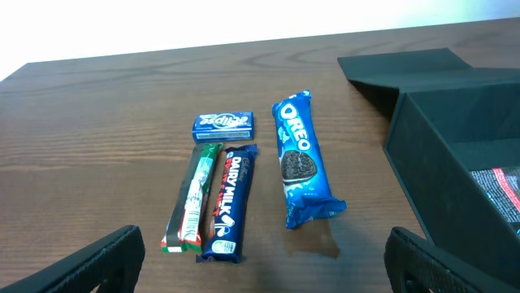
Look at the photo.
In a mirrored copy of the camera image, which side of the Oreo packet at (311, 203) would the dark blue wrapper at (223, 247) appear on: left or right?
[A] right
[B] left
[A] right

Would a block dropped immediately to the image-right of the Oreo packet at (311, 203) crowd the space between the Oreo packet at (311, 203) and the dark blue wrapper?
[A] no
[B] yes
[A] no

